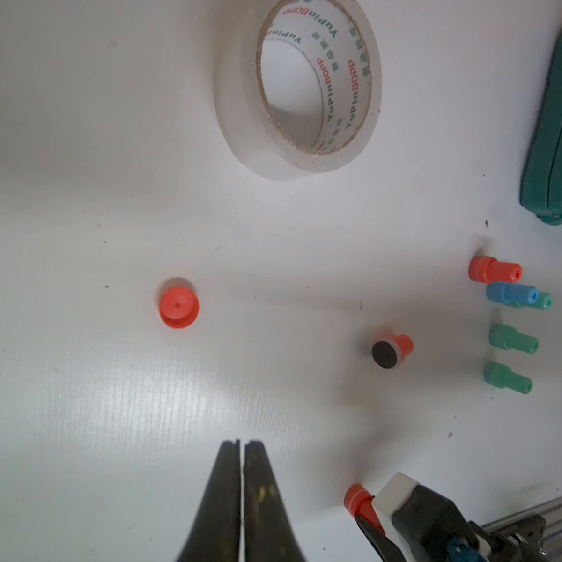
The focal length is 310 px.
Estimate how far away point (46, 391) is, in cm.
18.8
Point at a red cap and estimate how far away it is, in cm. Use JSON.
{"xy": [180, 307], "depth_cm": 21.0}
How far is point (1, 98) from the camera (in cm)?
16.0
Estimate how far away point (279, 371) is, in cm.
25.3
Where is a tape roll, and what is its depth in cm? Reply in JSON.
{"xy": [299, 73], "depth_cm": 22.2}
